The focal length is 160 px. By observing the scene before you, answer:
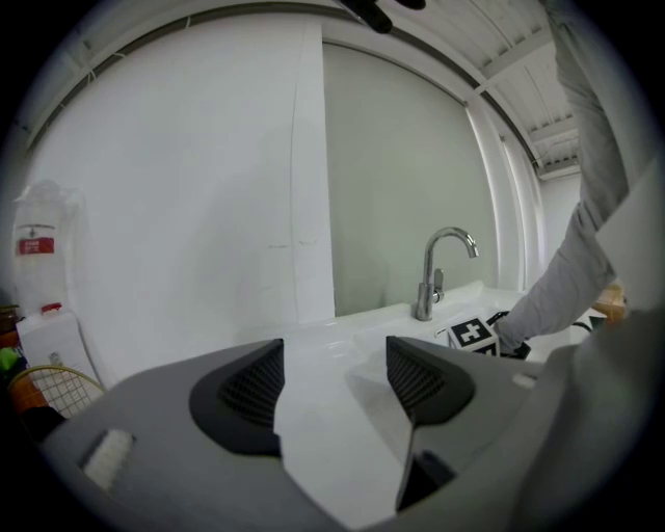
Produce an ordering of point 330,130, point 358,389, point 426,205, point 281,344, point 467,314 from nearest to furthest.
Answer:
point 281,344 → point 358,389 → point 467,314 → point 330,130 → point 426,205

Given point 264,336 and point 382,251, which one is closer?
point 264,336

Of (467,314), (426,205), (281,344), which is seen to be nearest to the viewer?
(281,344)

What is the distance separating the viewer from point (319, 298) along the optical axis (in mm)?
375

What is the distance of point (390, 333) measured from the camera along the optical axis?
1.225 feet

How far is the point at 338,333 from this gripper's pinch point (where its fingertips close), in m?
0.286

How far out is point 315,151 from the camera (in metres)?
0.364

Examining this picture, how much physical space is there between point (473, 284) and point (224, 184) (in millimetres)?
1022

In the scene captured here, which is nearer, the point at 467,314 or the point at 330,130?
the point at 467,314

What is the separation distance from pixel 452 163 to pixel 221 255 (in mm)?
1218

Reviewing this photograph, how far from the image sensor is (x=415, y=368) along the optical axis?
0.061 metres

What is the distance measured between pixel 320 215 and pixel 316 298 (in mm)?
204

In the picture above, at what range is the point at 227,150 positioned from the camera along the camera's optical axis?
30.2cm

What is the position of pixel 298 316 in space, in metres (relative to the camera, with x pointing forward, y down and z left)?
(0.361, 0.130, 0.087)

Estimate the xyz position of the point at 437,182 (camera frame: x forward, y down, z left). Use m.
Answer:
(0.679, -0.423, -0.539)

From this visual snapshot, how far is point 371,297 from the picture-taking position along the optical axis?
570 millimetres

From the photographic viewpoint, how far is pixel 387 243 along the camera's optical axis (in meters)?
0.587

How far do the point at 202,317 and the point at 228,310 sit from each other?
74 millimetres

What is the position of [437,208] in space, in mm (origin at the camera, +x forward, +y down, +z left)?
(673, -272, -513)

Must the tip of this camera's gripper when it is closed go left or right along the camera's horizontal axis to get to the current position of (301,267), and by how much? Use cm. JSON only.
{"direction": "left", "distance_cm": 8.6}

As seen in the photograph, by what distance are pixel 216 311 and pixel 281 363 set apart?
33.6cm

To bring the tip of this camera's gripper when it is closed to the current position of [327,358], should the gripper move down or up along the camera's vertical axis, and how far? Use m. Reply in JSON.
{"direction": "down", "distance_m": 0.150}

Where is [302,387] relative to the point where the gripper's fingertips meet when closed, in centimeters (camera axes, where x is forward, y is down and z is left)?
(11.0, 15.7, 6.2)

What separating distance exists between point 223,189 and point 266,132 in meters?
0.195

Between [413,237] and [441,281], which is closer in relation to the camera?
[441,281]

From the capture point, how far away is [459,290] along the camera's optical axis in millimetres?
568

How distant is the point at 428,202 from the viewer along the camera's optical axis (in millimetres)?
654
